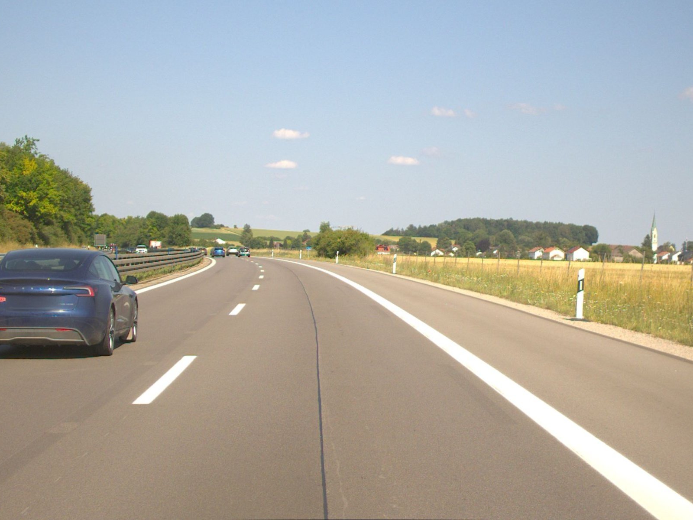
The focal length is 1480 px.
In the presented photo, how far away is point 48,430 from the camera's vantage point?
12064mm

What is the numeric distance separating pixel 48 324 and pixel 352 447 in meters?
6.71

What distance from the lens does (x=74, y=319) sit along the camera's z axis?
1704 centimetres

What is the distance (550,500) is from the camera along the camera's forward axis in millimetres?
8909

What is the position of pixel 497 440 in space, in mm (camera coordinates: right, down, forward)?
(1172, 1393, 11502)

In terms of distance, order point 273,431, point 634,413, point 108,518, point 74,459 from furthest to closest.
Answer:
point 634,413, point 273,431, point 74,459, point 108,518

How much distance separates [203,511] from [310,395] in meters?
6.57

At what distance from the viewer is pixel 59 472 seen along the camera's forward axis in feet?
32.3

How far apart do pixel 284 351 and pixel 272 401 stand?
679 centimetres

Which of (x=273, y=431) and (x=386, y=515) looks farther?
(x=273, y=431)

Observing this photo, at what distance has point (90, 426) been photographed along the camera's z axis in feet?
40.4

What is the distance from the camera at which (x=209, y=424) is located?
12.5 meters

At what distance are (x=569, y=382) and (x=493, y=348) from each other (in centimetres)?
506

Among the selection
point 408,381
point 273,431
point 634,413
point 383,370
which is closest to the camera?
point 273,431

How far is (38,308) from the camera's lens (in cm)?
1689

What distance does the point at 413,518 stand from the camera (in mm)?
8341

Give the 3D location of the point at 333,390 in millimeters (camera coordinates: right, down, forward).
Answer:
(-139, 1341, 15418)

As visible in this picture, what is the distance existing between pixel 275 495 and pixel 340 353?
11.2 meters

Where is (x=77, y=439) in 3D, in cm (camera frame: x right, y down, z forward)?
(-209, 138, 1153)

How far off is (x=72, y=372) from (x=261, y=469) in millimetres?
7875

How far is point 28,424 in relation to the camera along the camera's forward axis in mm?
12478

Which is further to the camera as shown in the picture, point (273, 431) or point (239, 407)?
point (239, 407)

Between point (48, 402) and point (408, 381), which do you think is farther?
point (408, 381)
